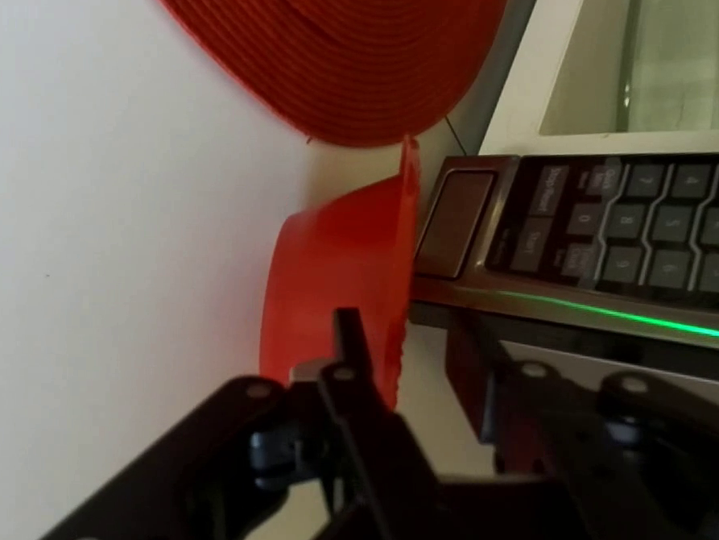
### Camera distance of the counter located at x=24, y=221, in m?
0.174 meters.

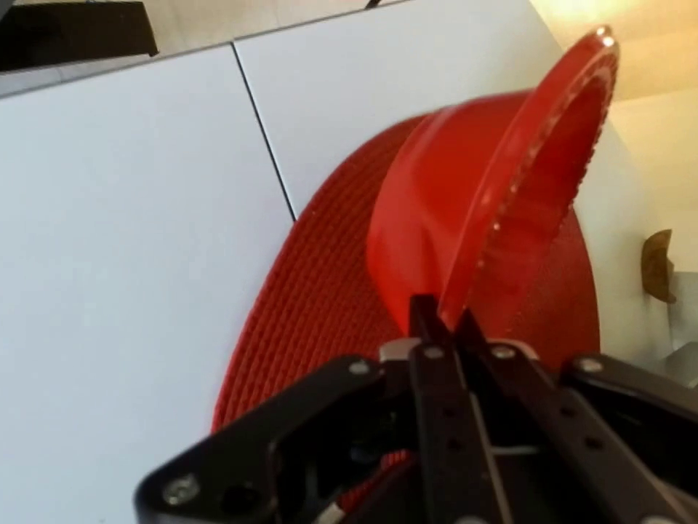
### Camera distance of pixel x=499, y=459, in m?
0.094 meters.

